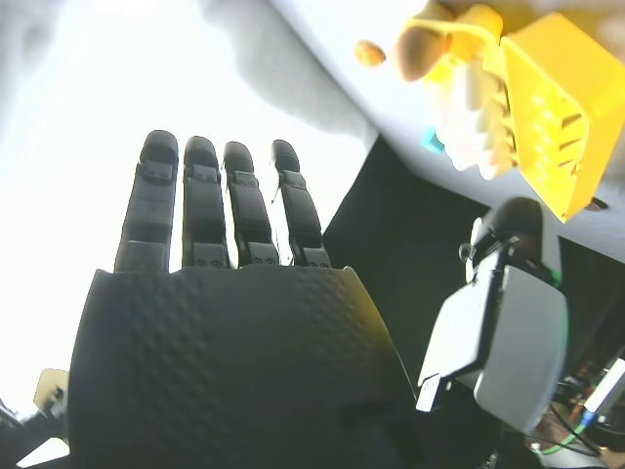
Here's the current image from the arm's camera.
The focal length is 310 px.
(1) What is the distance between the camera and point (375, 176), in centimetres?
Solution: 75.5 cm.
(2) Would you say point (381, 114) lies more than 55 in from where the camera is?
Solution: no
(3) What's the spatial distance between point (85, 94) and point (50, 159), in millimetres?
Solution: I get 80 mm.
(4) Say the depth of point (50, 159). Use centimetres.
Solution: 31.9 cm from the camera.
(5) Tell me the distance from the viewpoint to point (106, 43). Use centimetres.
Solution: 31.3 cm.
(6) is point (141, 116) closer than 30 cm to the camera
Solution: no
